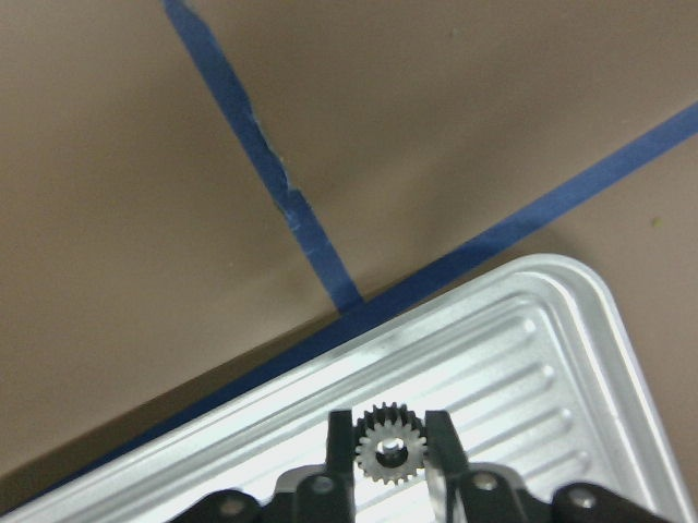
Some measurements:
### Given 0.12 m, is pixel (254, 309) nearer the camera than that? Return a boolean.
False

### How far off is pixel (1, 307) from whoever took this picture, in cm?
Around 17.4 cm.

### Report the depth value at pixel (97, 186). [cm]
I'd say 17.2 cm.

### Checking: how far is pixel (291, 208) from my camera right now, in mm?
178 mm, roughly.

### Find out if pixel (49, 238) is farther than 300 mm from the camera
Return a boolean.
False

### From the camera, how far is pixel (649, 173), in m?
Maybe 0.187 m.

